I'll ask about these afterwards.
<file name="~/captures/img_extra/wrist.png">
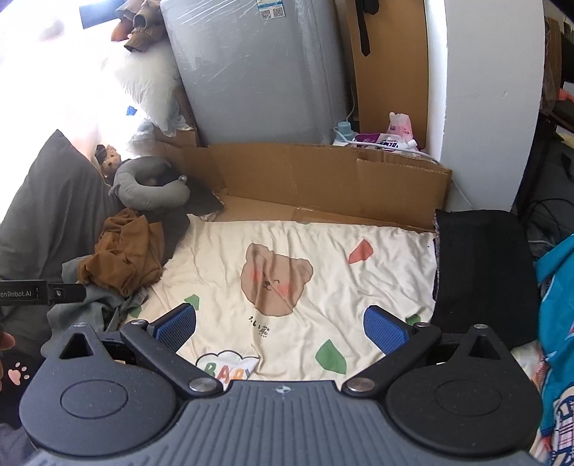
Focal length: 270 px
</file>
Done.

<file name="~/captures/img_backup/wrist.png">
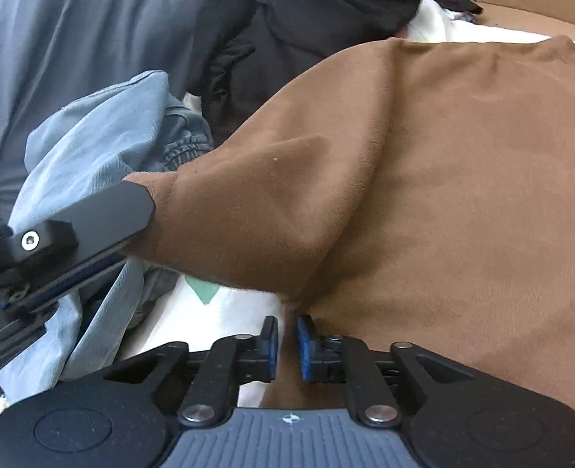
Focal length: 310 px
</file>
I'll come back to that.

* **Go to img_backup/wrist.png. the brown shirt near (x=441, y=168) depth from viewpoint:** 16.4 cm
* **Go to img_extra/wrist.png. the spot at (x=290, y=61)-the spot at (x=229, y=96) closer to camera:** the spot at (x=290, y=61)
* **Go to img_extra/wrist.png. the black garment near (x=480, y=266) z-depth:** 47.3 cm
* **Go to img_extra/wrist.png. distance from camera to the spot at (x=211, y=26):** 58.9 cm
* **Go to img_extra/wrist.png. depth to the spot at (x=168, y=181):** 97.7 cm
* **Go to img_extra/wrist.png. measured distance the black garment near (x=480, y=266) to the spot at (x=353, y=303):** 30.9 cm
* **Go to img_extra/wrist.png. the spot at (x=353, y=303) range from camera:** 59.7 cm
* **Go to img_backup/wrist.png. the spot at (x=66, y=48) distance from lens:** 27.4 cm
